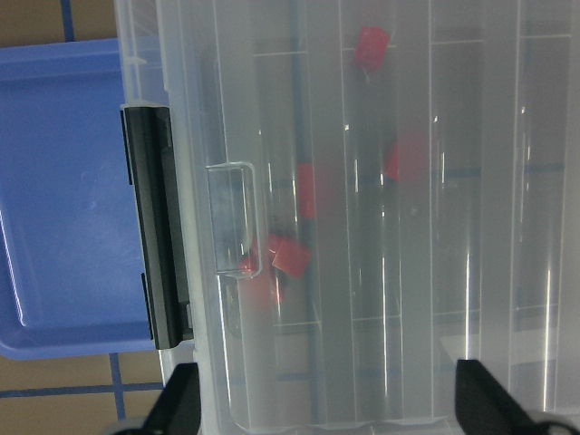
in gripper frame, up/down to the red block at (373, 38)? Report lengths in cm. Roughly is fine.
up by 20

how far is the red block at (373, 38) off the gripper centerline, left or right? Report lengths in cm. Roughly is fine.
right by 6

What's the distance to the red block at (373, 38) from the camera position? Report lengths in cm. Roughly is fine. Just the number.
39

